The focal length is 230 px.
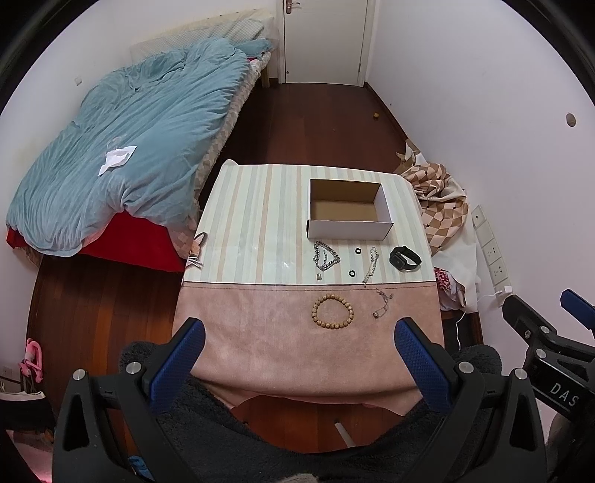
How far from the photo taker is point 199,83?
2.392 feet

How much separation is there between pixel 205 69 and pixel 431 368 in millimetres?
1449

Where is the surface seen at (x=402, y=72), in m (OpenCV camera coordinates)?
(0.773, -1.347, 1.180)

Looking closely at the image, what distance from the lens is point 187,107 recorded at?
0.614m

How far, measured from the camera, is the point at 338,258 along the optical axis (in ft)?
1.601

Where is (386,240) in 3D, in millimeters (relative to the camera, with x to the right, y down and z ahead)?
(206, -29, 513)

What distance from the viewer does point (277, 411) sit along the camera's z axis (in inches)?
26.79

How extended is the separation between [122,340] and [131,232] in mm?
593

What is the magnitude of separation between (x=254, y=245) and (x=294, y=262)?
9.9cm

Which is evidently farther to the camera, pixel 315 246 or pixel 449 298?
pixel 449 298

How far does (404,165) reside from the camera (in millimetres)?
1003

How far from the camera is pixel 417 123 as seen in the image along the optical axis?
3.897ft

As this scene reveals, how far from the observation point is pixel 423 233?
1.723ft

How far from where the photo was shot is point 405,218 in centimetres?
54.5

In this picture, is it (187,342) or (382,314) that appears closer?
(187,342)

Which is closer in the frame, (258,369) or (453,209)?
(258,369)

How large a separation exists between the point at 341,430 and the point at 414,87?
188.7 cm

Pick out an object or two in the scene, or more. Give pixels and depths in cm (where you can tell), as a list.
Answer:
- cloth-covered table (260, 349): 39.5 cm
- pale beaded strand (371, 264)
- teal duvet (130, 156): 43.5 cm
